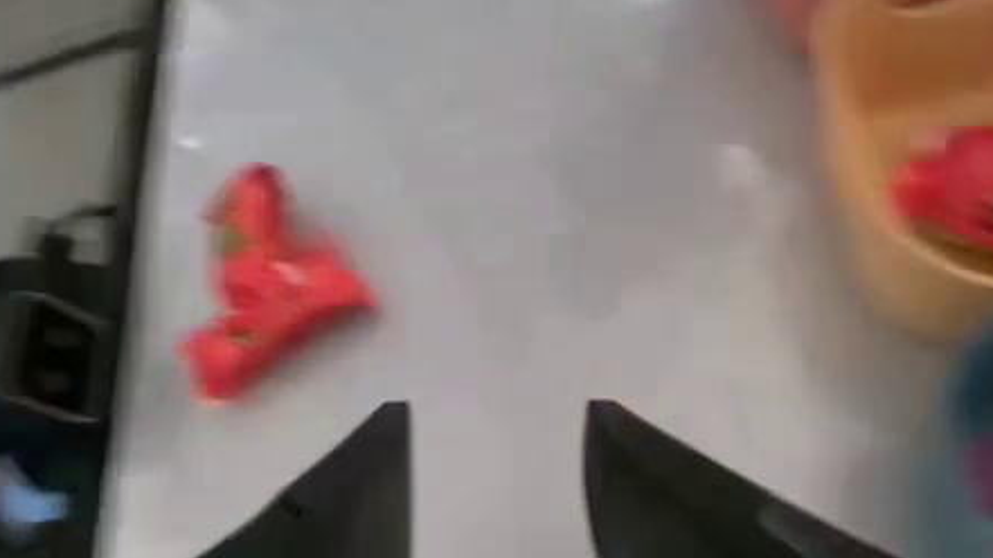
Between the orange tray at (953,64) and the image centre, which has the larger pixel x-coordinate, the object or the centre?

The object

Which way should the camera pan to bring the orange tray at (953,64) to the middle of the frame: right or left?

Right

